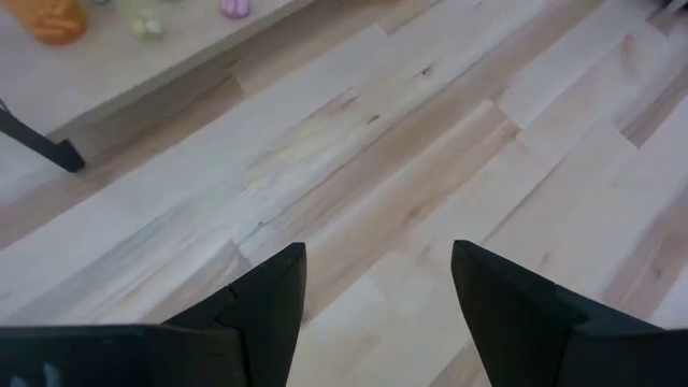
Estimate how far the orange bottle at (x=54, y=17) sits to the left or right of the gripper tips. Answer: left 21.3 cm
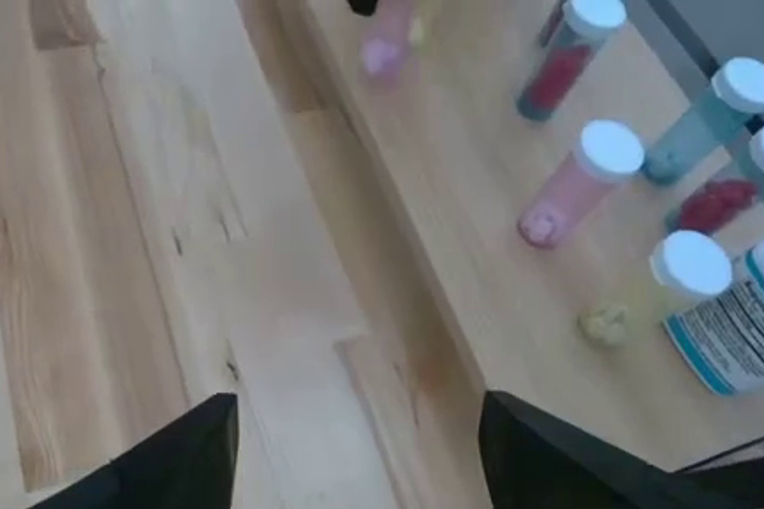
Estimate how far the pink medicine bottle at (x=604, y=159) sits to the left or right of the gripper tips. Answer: right 10.4 cm
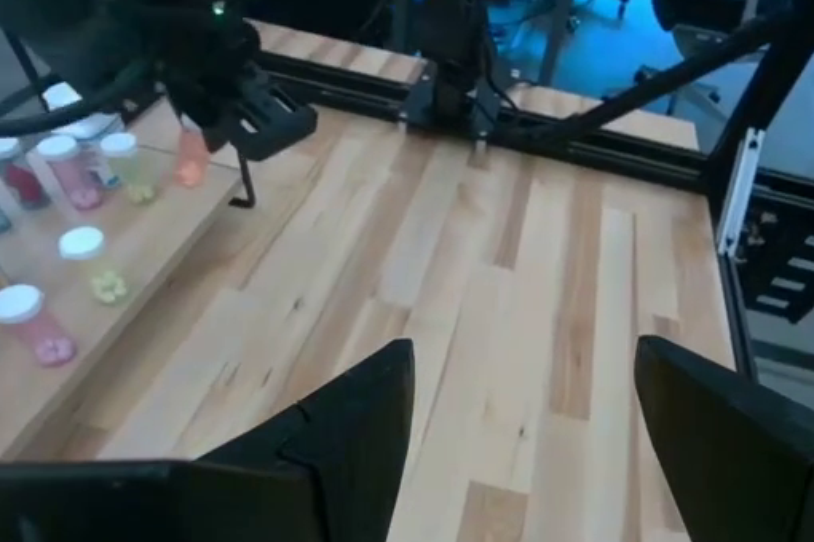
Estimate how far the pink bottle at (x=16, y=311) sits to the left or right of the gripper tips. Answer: left 29.6 cm
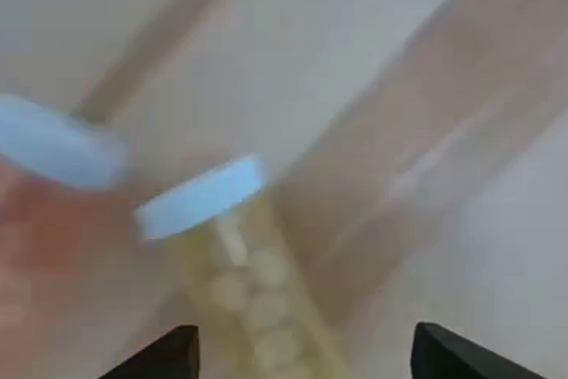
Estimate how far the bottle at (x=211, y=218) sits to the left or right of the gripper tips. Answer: left 2.2 cm
